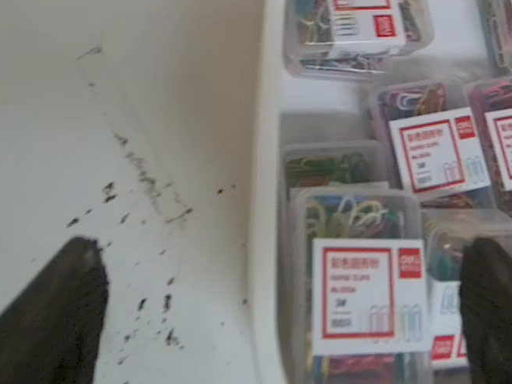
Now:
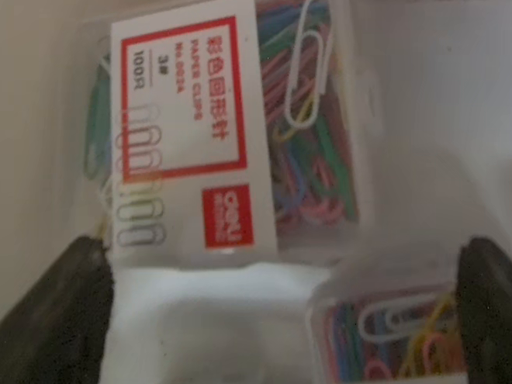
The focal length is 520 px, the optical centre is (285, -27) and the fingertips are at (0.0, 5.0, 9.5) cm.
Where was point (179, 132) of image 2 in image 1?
out of view
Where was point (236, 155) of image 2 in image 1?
[385, 3]
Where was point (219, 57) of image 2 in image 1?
out of view
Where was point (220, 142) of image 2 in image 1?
out of view
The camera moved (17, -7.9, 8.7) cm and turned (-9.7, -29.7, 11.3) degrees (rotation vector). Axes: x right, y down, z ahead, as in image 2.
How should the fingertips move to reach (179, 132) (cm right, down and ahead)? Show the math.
In image 1: out of view, so can't triangulate
Estimated depth ≈ 10.7 cm
Right of the camera ≈ -2.2 cm
Down from the camera ≈ 3.1 cm
Offset = (right, down, depth) - fingertips = (-2.2, 3.1, 10.7) - (0.0, 5.0, 9.5) = (-2.2, -1.9, 1.2) cm
Between the fingers? no
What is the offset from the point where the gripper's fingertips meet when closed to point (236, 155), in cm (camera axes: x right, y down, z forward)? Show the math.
In image 1: (385, 3)
Lens distortion: small
Corrected for the turn = (385, 3) rotated by (9.7, 29.7, -11.3) degrees = (727, -150)
Parallax in x = 727 - 236 = 491 px
Pixels from centre = 727 - 285 = 442 px
Depth = (focal length × move right - pixels from centre × move ahead) / parallax = (520 × 17 - 442 × 8.7) / 491 = (8840 - 3845.4) / 491 = 4994.6 / 491 = 10.2 cm
Right of the camera ≈ -1.0 cm
Down from the camera ≈ 3.4 cm
Offset = (right, down, depth) - fingertips = (-1.0, 3.4, 10.2) - (0.0, 5.0, 9.5) = (-1.0, -1.6, 0.7) cm
Between the fingers? maybe
